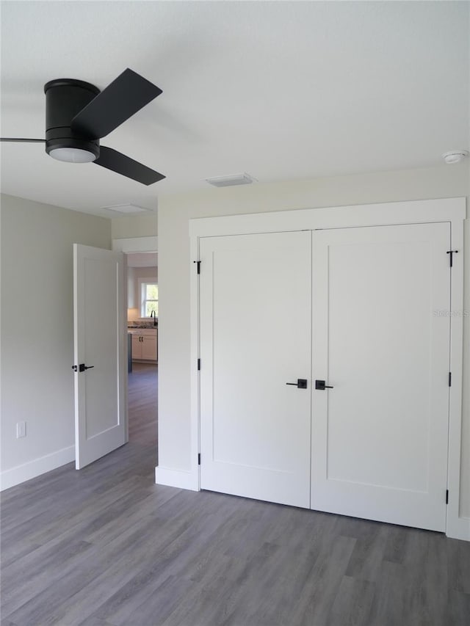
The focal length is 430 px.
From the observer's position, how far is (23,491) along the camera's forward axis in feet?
11.9

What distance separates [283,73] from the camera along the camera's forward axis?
170 cm

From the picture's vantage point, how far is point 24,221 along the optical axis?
3846mm

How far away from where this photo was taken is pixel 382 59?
1604mm

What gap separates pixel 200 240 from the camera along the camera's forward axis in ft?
11.7

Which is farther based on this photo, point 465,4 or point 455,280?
point 455,280

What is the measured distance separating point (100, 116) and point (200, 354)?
2387 mm

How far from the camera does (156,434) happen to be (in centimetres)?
521

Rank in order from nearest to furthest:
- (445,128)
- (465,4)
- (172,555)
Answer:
(465,4)
(445,128)
(172,555)

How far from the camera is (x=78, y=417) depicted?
400 cm

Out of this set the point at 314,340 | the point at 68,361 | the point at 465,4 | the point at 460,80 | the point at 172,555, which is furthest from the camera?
the point at 68,361

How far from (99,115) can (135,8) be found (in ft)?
1.10

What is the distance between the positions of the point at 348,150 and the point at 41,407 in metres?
3.45

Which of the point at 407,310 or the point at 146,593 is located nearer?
the point at 146,593

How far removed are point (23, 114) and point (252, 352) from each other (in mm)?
2201

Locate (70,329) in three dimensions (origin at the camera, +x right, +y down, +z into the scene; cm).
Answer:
(-168, 17, 437)

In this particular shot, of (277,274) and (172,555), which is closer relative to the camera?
(172,555)

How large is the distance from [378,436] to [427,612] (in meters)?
1.09

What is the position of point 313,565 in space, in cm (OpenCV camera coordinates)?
(48, 154, 261)

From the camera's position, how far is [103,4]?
1294 millimetres

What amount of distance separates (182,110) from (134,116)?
244mm

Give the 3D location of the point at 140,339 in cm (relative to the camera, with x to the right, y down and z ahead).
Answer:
(-239, 67, 1081)

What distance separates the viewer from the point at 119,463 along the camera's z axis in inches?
168
